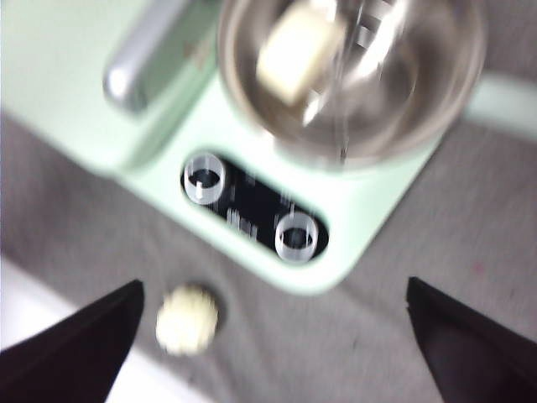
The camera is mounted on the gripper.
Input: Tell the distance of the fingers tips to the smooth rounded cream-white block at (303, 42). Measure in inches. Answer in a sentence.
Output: The separation between the fingertips and the smooth rounded cream-white block at (303, 42) measures 6.7 in.
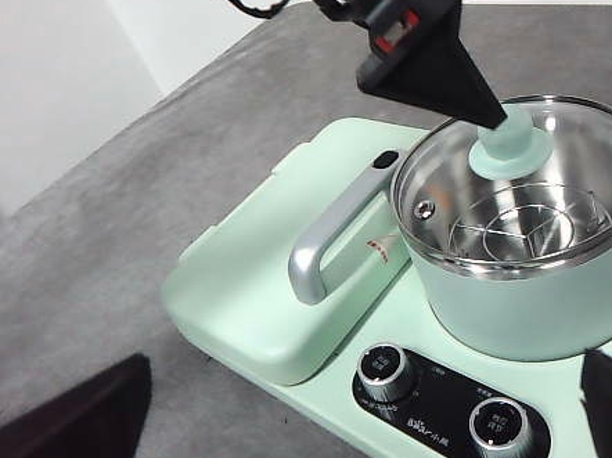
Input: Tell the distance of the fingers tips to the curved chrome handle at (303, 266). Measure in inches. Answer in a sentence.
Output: The separation between the fingertips and the curved chrome handle at (303, 266) measures 12.1 in.
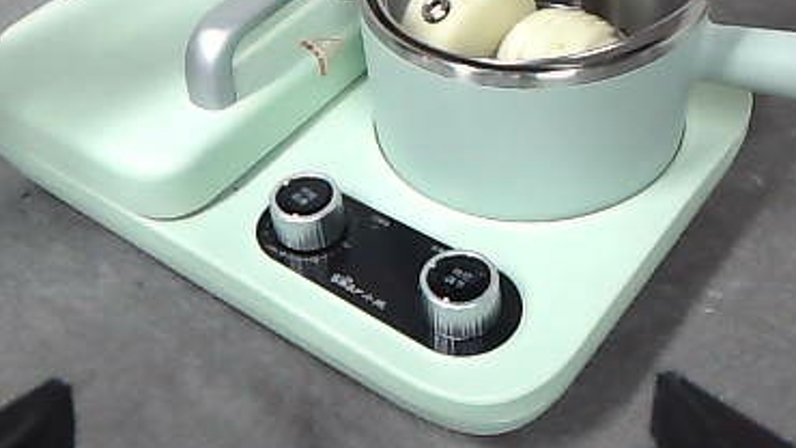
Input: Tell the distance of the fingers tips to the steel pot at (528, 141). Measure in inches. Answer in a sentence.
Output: The separation between the fingertips and the steel pot at (528, 141) measures 11.6 in.
